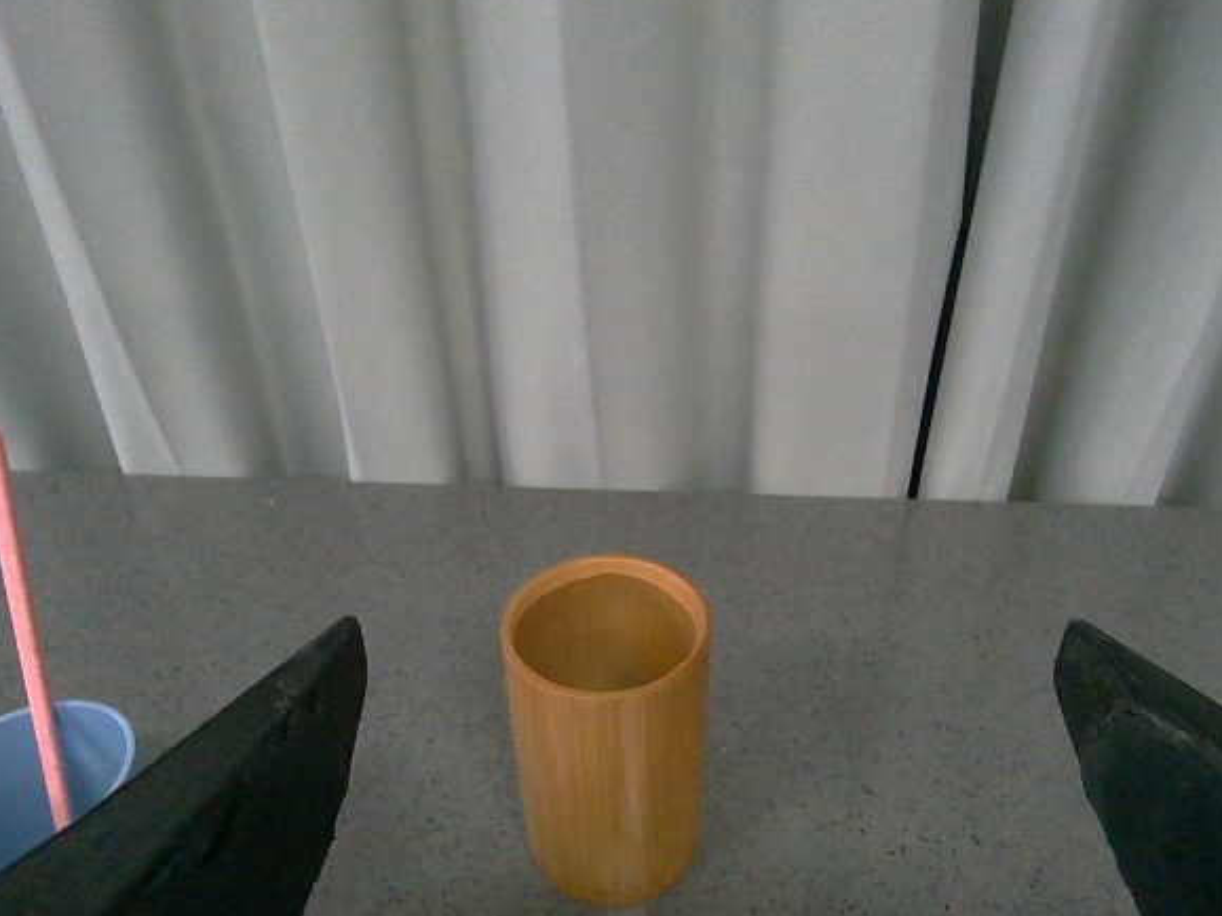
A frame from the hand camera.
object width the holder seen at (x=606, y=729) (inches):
2.9
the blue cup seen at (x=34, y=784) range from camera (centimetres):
32.8
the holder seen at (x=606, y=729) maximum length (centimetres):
14.9
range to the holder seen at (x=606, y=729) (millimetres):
298
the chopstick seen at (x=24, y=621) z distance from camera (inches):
12.4
